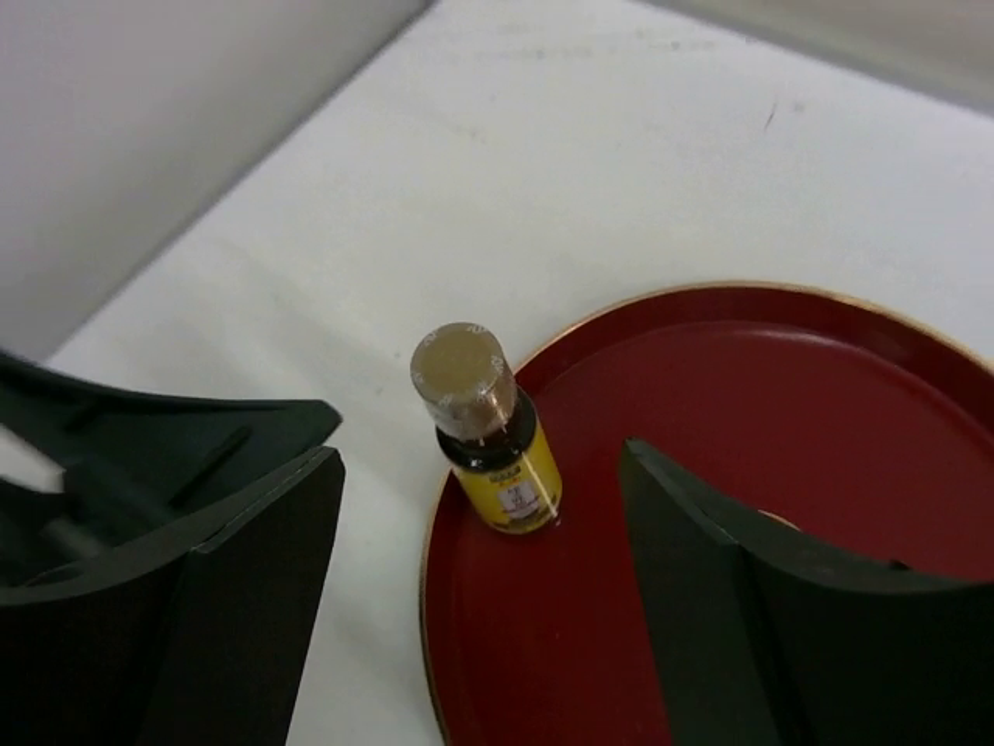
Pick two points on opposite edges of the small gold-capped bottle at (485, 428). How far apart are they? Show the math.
True size: about 3.5 cm
Opposite edges: (443, 450), (532, 405)
Apparent size = sqrt((532 - 443)^2 + (450 - 405)^2) = 100 px
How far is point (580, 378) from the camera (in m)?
0.34
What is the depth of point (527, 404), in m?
0.22
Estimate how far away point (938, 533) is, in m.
0.28
